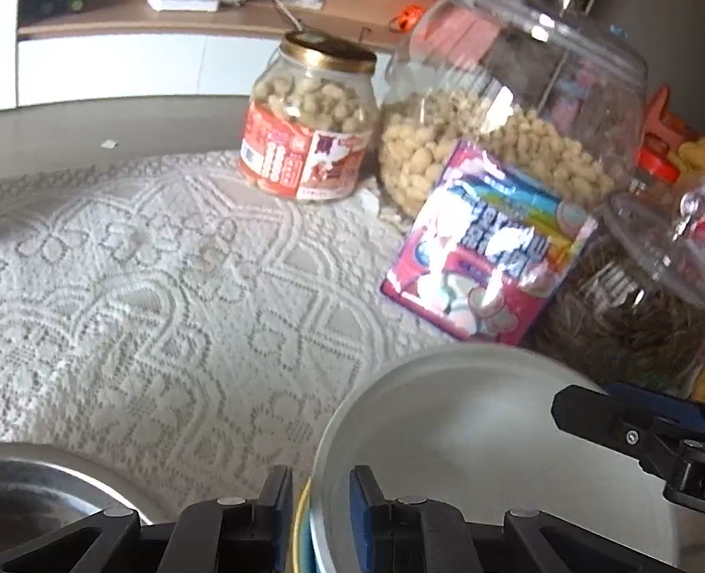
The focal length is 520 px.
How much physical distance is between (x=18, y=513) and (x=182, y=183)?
0.338 metres

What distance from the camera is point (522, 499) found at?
0.185 meters

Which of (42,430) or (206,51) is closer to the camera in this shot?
(42,430)

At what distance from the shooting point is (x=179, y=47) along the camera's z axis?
1399 millimetres

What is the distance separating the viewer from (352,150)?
18.00 inches

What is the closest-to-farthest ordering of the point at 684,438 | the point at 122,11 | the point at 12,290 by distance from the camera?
the point at 684,438 < the point at 12,290 < the point at 122,11

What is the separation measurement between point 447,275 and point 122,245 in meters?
0.251

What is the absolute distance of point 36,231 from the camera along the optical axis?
353mm

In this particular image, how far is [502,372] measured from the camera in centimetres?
18.8

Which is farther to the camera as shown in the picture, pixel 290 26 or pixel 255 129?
pixel 290 26

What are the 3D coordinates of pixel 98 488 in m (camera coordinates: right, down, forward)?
(-0.102, 0.079, 0.177)

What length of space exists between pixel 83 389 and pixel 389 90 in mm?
377

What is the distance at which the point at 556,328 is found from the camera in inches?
15.06

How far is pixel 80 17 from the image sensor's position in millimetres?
1241

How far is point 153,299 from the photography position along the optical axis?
33.7 centimetres

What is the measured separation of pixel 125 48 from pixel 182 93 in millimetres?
255

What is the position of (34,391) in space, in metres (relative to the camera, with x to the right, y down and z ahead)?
(-0.187, 0.057, 0.256)

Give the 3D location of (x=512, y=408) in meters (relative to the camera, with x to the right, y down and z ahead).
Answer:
(0.063, 0.046, 0.190)

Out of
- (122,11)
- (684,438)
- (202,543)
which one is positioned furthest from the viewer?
(122,11)

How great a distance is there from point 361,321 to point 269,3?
172.7cm

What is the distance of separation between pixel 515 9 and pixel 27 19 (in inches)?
56.38

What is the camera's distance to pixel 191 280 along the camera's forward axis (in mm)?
361

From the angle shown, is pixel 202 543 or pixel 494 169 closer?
pixel 202 543
